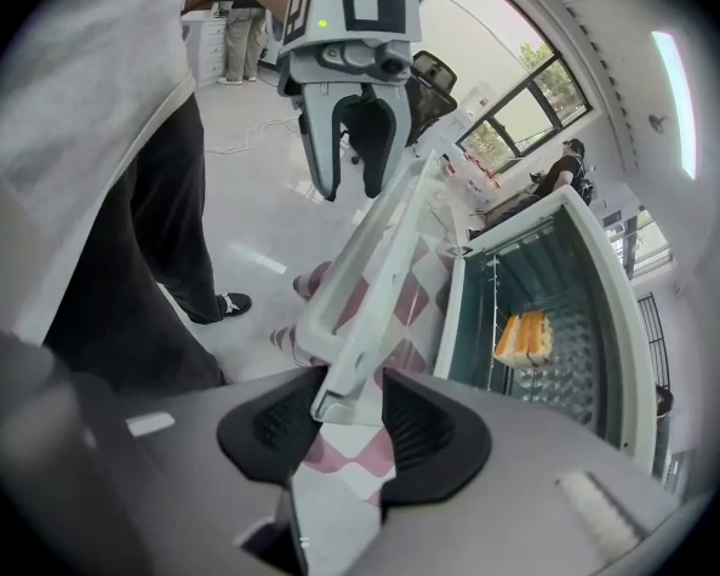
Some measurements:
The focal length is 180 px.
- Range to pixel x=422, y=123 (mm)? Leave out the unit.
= 1016
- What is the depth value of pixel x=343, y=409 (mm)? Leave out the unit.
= 94
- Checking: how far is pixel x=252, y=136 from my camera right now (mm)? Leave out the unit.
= 1055
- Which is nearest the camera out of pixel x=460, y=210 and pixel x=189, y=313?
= pixel x=189, y=313
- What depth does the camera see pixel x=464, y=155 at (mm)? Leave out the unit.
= 1985
